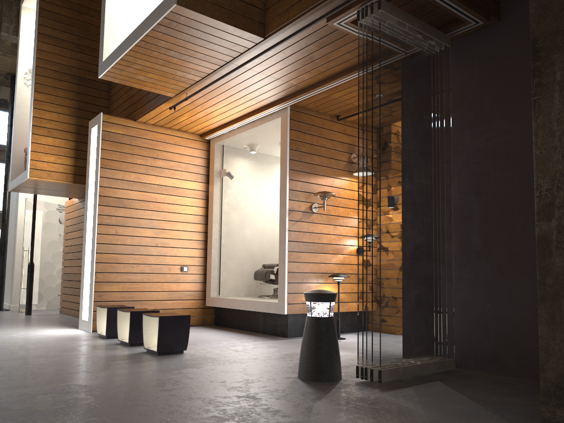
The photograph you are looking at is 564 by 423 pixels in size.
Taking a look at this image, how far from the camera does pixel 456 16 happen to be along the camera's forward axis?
4101 mm

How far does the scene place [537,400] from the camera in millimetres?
3257

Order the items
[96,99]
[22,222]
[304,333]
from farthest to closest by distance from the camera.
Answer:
[22,222] → [96,99] → [304,333]

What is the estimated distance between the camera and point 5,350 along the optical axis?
4.99 metres

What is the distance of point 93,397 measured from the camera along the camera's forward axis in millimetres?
3147

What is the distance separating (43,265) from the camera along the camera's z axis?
10286 mm

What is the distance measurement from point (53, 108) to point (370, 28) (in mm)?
5676

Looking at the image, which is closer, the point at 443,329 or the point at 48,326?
the point at 443,329

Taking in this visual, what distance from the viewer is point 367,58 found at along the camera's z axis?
3.92 metres

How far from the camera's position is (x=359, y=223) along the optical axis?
387 centimetres

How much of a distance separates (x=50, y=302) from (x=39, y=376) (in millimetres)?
7415

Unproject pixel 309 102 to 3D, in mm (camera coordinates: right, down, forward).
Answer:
(362, -1735, 6355)

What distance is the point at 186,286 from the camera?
7586mm

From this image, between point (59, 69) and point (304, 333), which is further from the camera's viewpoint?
point (59, 69)

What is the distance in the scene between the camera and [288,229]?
6.28 metres

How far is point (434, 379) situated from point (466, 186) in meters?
1.76

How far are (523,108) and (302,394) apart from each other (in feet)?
9.69

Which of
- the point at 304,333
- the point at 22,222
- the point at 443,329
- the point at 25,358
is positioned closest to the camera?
the point at 304,333

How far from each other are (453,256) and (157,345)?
9.55 ft

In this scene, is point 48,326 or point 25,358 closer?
point 25,358

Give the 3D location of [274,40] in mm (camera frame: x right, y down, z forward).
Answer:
(-72, -1882, 4699)

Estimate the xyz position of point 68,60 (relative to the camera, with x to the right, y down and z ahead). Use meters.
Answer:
(-3.43, -2.80, 7.82)

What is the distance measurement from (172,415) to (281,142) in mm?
4365
